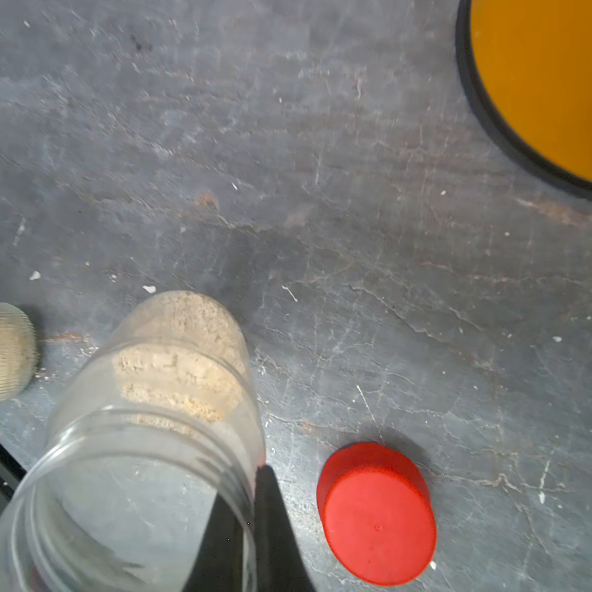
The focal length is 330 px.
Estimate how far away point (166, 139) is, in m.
0.282
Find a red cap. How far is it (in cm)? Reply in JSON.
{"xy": [373, 502], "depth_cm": 19.8}
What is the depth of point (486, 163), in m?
0.223
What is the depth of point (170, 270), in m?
0.272
